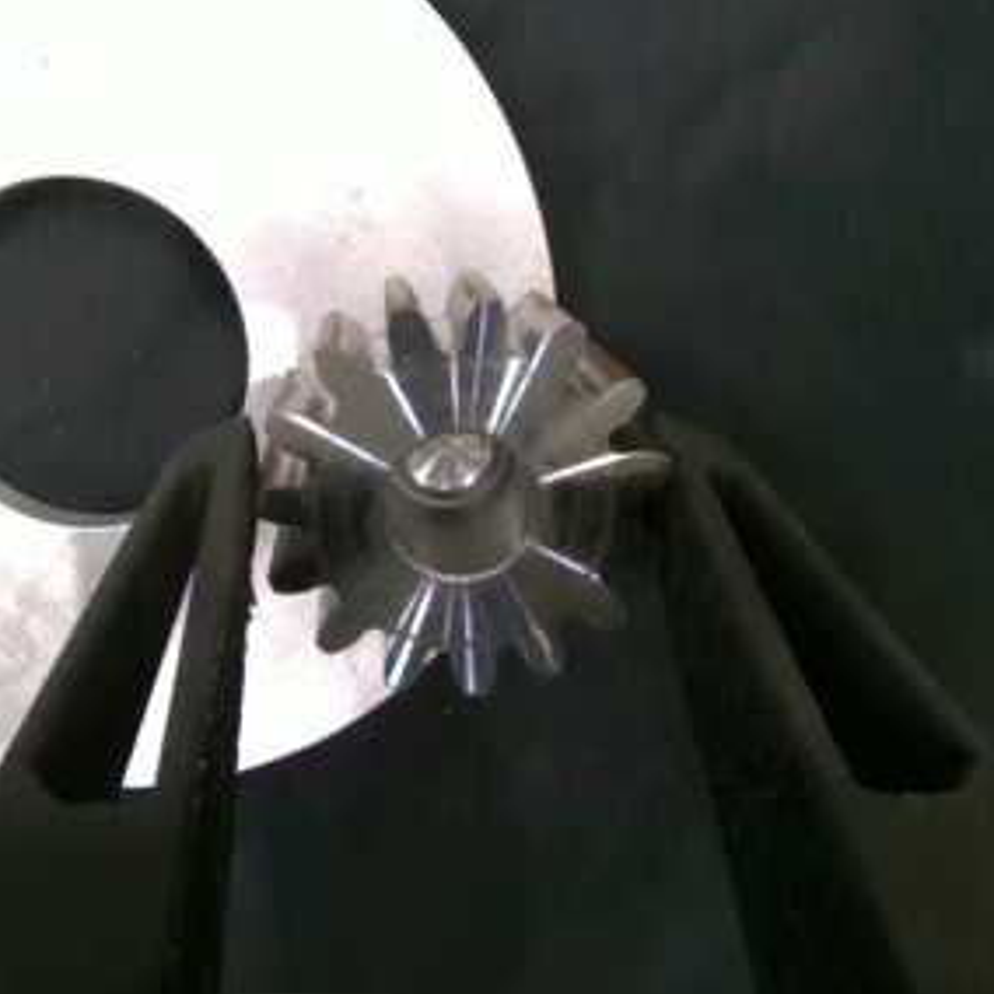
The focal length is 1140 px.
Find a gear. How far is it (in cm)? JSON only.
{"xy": [449, 474], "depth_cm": 11.0}
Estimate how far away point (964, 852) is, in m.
0.071
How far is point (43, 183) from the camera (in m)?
0.165
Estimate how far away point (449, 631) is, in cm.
11.7
